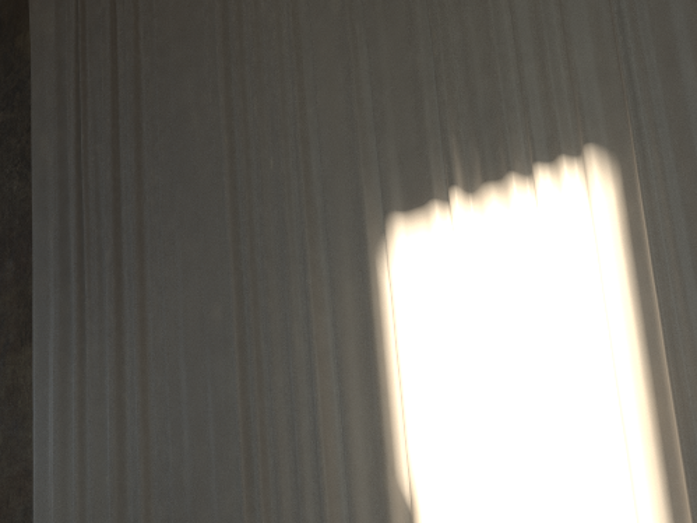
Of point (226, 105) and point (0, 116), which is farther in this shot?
point (0, 116)

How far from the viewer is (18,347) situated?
11.9 metres

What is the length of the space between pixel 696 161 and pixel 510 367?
176 centimetres

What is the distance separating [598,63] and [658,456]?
2.66 metres

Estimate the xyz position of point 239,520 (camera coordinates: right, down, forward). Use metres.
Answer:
(-0.85, 2.03, 9.49)

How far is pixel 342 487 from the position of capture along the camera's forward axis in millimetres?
9002

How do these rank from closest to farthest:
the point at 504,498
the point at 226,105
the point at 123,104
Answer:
the point at 504,498
the point at 226,105
the point at 123,104

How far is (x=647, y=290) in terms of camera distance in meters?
7.86

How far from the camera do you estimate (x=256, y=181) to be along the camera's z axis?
33.4 ft

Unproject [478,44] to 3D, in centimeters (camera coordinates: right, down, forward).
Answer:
(93, -155, 906)

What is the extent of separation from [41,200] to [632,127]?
20.0ft

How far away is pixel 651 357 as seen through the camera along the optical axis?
774 cm

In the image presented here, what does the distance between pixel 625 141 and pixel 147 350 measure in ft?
14.7

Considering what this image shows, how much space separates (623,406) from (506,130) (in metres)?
2.15

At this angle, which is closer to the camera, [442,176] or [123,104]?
[442,176]

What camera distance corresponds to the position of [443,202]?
8965mm

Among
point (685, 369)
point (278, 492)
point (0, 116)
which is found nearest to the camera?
point (685, 369)

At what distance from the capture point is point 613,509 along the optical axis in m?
7.62

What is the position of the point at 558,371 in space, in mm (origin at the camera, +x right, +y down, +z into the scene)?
(1371, 727, 8142)

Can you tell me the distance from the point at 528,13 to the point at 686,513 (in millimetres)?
3641

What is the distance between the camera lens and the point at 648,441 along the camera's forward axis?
7.61m

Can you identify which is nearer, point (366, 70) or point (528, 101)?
point (528, 101)

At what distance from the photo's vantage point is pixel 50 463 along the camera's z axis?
1093 cm
